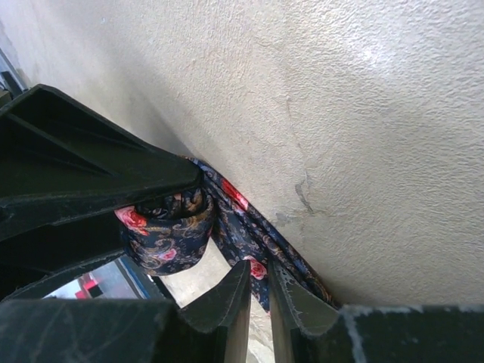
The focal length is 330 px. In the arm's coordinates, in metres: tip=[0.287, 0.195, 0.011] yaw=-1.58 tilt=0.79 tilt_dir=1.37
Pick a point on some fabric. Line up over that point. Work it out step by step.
Fabric: pixel (169, 228)
Spot straight below the gripper: (264, 262)
Gap right in the image ~ -0.031 m
Gap up in the image ~ 0.017 m
Image right, in the arm's axes = (cos(yaw), sin(yaw)) = (cos(-1.58), sin(-1.58)) = (-0.009, -1.000)
Image up, in the arm's axes = (-sin(yaw), cos(yaw)) = (1.000, -0.009)
Move = gap right * image right + gap up * image up = -0.031 * (-0.009, -1.000) + 0.017 * (1.000, -0.009) = (0.017, 0.031) m
Target = tip + move = (0.287, 0.195) + (0.017, 0.031) = (0.304, 0.226) m
Length of the move = sqrt(0.017**2 + 0.031**2) = 0.035 m
Lined up before moving (within 0.02 m)? 0.035 >= 0.02, so no
